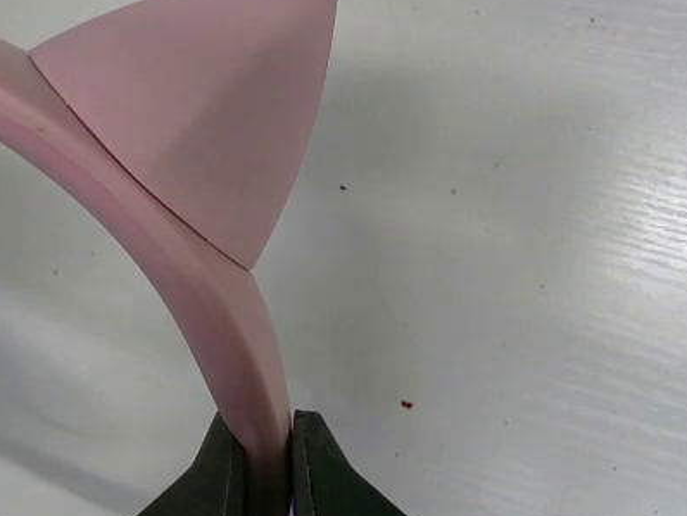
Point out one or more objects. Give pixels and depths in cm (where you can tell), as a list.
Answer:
- cat ear (211, 87): 10.6 cm
- pink band (237, 294)

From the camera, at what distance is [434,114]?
0.244 metres

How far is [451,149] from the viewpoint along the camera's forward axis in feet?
0.800

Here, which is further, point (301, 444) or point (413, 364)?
point (413, 364)

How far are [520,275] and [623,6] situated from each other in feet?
0.291

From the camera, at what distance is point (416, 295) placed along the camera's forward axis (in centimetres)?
25.1

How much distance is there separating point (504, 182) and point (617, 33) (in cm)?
5.5

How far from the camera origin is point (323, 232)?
0.259 meters

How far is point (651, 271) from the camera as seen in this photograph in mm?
229

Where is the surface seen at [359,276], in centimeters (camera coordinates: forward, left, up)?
(25.7, -0.6, -0.7)

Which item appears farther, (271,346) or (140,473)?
(140,473)

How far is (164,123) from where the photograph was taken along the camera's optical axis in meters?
0.103

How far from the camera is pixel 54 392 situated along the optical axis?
30.3cm

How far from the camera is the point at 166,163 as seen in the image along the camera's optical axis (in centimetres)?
10.2

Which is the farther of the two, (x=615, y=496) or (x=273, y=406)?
(x=615, y=496)

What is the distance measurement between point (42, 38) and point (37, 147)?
22.3 centimetres

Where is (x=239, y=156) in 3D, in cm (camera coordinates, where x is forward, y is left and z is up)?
(11.1, 1.7, 1.6)

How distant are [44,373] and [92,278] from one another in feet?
0.182
